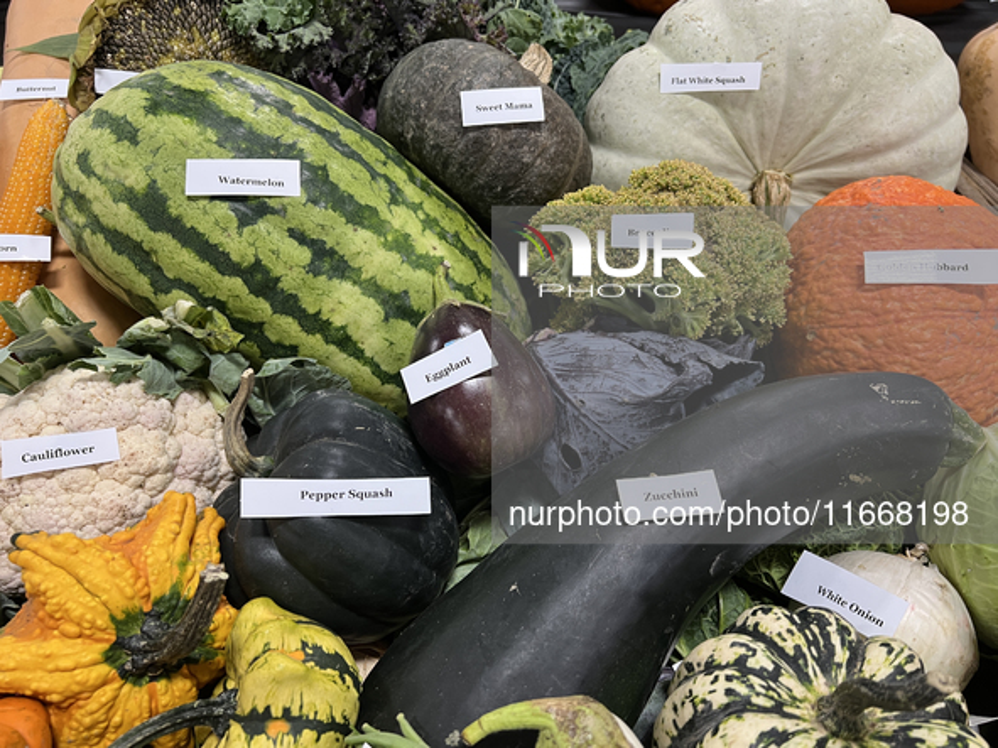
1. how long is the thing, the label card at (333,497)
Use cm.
10.9
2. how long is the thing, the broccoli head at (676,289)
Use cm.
16.8
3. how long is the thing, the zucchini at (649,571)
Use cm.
38.9
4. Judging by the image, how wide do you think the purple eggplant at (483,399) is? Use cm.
8.8
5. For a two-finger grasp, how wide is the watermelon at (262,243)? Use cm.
16.8
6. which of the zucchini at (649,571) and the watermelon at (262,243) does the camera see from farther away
watermelon
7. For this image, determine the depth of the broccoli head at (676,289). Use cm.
53.8
